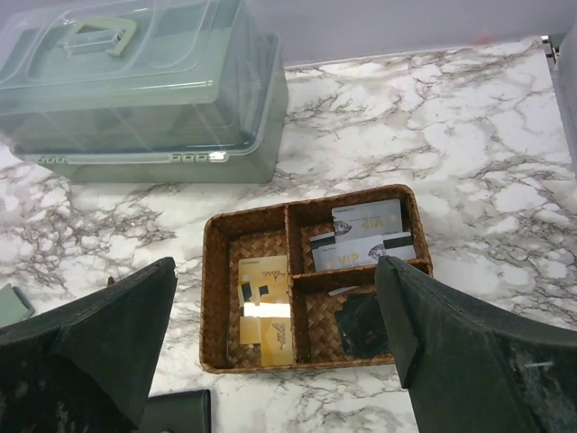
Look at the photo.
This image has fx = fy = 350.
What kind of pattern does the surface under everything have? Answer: It has a white marble pattern with grey-brown veins.
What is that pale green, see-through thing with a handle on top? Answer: It is a plastic storage container with a lid.
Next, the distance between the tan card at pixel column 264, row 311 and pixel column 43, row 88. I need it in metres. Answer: roughly 0.400 m
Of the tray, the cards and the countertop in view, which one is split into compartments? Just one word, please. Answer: Tray
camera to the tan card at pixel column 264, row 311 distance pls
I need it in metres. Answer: Maybe 0.464 m.
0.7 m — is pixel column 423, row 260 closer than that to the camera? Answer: Yes
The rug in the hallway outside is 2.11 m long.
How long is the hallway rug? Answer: The hallway rug is 2.11 m long.
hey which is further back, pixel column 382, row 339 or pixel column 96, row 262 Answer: Pixel column 96, row 262 is deeper.
